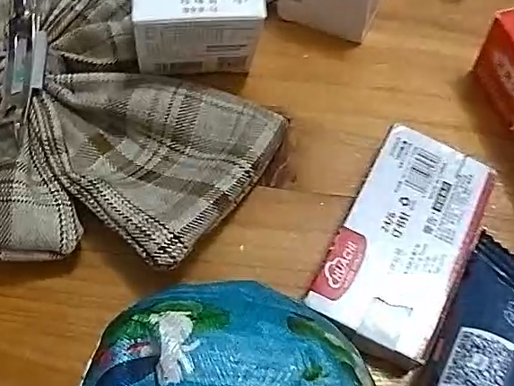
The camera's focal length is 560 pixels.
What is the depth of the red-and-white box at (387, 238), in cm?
16.3
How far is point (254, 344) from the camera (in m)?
0.128
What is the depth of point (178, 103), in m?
0.175
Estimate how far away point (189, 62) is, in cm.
18.0
